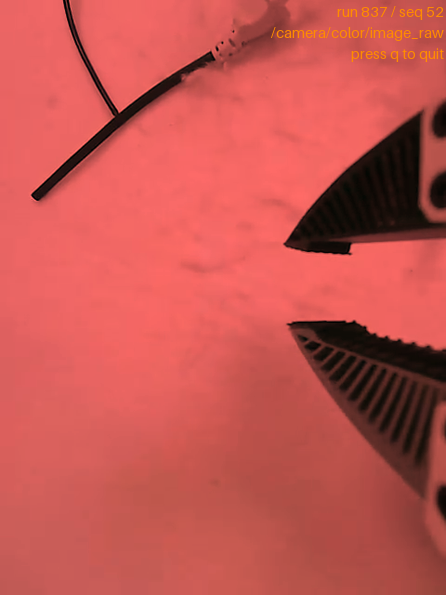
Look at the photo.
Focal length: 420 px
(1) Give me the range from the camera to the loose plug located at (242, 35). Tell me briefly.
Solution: Close to 18.0 cm.
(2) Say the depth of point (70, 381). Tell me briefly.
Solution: The camera is 21.1 cm from point (70, 381).
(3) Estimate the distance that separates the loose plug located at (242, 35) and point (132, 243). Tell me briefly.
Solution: 10.1 cm or so.
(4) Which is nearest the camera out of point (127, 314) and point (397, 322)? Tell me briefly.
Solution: Point (397, 322) is nearer.
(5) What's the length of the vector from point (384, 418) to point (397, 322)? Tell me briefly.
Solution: The distance is about 9.3 cm.
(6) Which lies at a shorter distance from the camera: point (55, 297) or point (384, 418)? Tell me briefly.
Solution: Point (384, 418), it seems.
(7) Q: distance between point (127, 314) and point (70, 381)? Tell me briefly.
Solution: About 4.6 cm apart.
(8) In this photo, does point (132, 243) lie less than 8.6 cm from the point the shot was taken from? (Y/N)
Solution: N
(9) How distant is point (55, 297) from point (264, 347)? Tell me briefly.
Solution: Approximately 10.6 cm.
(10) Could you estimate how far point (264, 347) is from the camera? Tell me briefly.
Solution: 18.6 cm from the camera.
